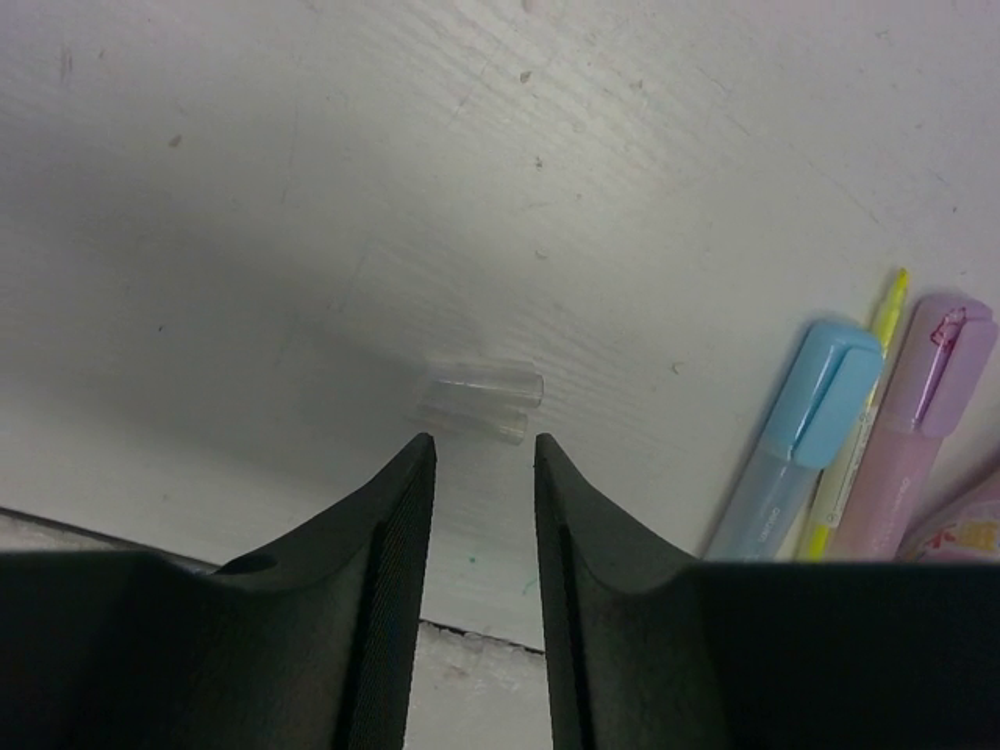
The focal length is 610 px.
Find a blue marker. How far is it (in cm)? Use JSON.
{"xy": [838, 363], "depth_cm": 18.4}
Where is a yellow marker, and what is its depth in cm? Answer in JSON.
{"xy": [838, 477], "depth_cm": 21.4}
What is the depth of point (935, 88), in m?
0.173
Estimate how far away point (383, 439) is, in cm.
17.5
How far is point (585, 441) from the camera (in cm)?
19.1
